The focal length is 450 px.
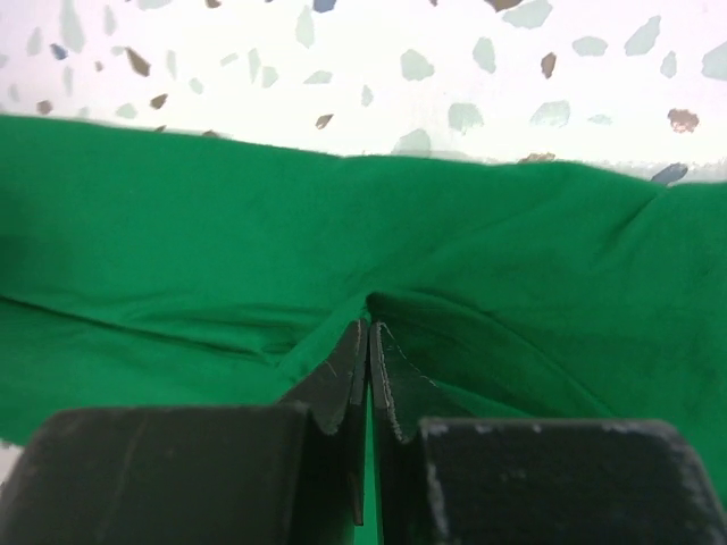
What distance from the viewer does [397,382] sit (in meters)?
0.093

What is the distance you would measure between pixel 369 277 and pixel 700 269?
0.118 metres

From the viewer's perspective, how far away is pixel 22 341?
0.265 metres

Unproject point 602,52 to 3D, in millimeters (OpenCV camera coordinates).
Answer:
(84, -83, 161)

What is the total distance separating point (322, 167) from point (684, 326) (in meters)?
0.148

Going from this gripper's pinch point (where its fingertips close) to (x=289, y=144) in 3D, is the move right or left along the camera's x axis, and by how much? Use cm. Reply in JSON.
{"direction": "left", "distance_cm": 3.7}

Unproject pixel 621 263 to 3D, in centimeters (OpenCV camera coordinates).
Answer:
(8.4, -0.5, 14.9)

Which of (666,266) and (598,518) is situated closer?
(598,518)

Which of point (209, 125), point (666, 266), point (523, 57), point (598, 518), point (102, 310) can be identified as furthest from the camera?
point (102, 310)

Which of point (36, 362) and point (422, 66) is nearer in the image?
point (422, 66)

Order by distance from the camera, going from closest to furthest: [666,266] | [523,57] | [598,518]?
1. [598,518]
2. [666,266]
3. [523,57]

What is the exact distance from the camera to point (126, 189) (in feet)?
0.756

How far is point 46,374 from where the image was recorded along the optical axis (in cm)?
26.1

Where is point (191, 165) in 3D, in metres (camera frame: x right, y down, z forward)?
(-0.087, -0.055, 0.212)

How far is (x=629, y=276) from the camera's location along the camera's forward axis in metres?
0.150

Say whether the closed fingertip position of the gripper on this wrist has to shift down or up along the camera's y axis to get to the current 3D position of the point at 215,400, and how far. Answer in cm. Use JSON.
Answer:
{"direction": "down", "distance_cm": 4.5}

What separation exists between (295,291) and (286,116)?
0.080 m

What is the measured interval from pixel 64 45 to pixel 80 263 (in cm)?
11.7

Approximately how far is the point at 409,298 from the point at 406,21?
0.113 meters

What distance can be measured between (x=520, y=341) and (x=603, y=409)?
0.132 feet

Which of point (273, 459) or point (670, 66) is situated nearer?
point (273, 459)

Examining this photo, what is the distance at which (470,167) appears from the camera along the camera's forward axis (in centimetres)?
17.2

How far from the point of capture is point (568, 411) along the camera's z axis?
17.5cm

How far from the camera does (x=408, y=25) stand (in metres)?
0.180

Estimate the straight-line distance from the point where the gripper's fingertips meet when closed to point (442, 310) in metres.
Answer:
0.044

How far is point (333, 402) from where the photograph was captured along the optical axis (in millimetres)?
82

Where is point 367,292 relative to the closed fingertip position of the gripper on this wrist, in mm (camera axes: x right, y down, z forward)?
(-1, -12, 43)
